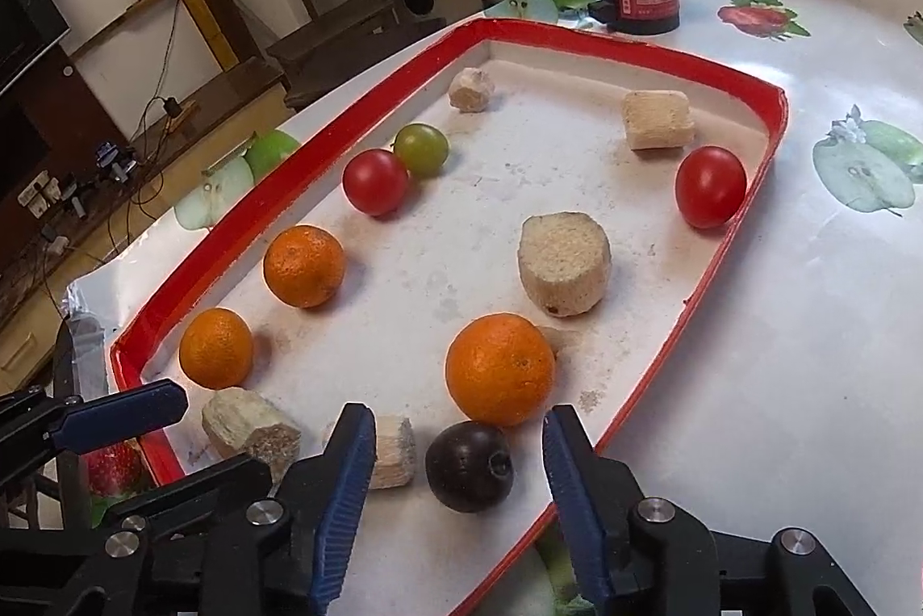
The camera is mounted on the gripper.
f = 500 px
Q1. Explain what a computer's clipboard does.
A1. It temporarily holds copied or cut data so that it can be pasted elsewhere.

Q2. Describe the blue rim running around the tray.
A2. The tray's rim is actually red, not blue.

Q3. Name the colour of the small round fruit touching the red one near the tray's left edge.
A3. It is green, with a slightly yellowish tint.

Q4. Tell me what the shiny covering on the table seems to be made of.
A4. It seems to be made of glossy plastic or vinyl.

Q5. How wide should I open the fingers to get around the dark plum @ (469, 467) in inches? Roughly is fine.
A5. roughly 1 inch

